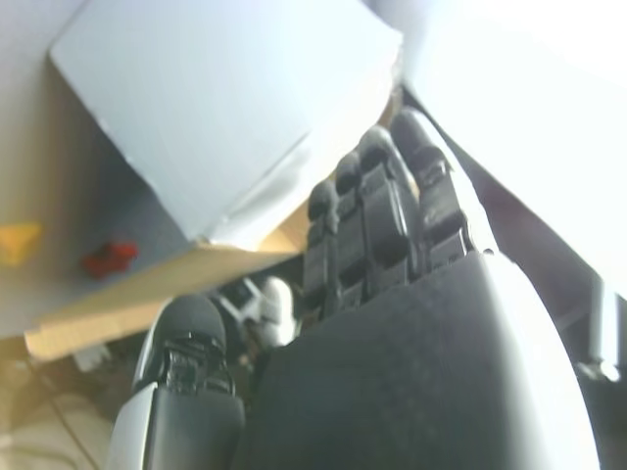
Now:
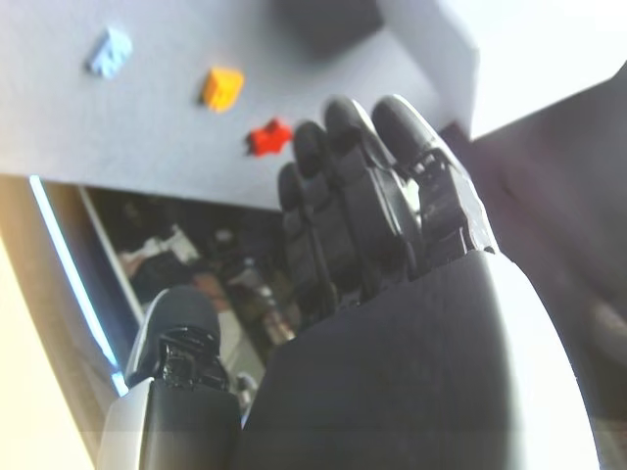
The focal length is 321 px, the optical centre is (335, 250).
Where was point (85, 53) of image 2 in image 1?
out of view
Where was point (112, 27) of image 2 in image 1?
out of view
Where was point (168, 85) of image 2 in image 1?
out of view
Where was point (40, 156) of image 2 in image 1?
out of view
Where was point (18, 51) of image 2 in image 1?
out of view
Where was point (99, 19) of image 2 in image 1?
out of view
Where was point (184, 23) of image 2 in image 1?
out of view
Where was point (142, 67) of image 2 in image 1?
out of view
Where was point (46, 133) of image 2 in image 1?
out of view
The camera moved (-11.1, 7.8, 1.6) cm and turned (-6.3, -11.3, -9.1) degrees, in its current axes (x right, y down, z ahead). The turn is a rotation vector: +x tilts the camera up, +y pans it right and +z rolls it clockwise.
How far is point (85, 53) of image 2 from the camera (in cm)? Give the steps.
Match in image 1: out of view, so can't triangulate
Estimated depth ~ 23.0 cm
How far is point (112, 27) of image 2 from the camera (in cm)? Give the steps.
Match in image 1: out of view, so can't triangulate
Estimated depth ~ 22.4 cm
